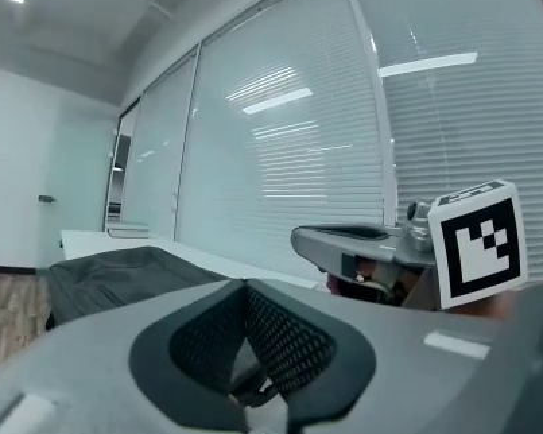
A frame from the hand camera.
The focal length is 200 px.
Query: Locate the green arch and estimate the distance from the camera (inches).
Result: This image doesn't seem to have a green arch in it.
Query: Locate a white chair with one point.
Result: The camera can't see the white chair from here.
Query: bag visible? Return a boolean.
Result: true
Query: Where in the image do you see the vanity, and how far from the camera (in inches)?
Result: I can't see the vanity here.
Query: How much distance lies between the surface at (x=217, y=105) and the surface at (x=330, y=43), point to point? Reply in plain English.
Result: As the crow flies, the surface at (x=217, y=105) to the surface at (x=330, y=43) is 27.0 inches.
